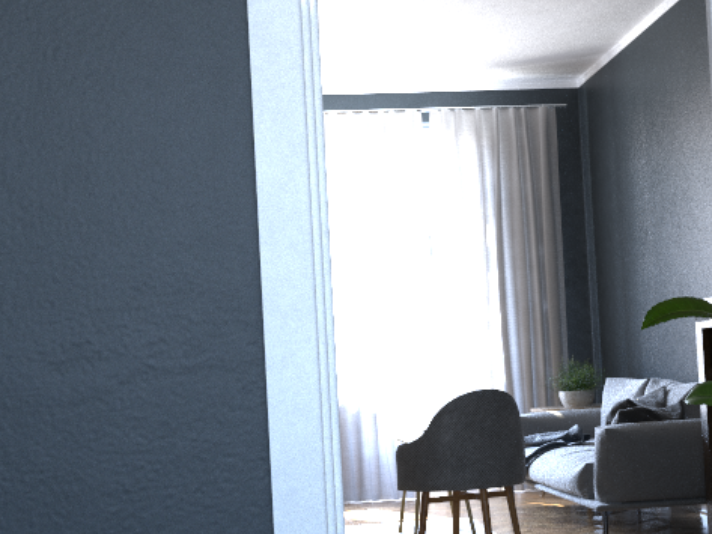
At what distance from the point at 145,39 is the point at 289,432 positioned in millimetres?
613

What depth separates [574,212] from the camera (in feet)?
32.4

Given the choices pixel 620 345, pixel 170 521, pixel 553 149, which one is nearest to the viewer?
pixel 170 521

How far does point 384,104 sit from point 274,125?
7929mm

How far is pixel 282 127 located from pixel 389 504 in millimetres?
7347

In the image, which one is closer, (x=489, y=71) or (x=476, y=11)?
(x=476, y=11)

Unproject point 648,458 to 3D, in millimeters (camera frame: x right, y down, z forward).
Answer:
(1391, 910, 6271)

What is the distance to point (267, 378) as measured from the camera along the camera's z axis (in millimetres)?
1931

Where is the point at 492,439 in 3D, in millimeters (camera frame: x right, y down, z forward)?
(627, 792, 6057)

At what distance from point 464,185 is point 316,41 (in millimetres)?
7642

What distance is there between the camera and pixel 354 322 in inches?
374

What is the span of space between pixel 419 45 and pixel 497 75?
1172mm

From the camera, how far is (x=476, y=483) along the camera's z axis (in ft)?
19.8

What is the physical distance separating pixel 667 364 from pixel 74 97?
659 cm

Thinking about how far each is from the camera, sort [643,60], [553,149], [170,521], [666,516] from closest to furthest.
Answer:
[170,521], [666,516], [643,60], [553,149]

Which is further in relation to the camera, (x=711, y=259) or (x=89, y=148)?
(x=711, y=259)

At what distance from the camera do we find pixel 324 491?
6.32 ft

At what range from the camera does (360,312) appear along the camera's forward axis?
947cm

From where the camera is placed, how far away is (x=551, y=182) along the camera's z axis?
9689 mm

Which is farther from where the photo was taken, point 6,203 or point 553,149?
point 553,149

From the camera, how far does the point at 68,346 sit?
1.94 meters

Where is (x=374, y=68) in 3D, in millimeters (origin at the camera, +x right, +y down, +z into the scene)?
(128, -1364, 9258)

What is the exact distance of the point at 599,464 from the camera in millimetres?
6343
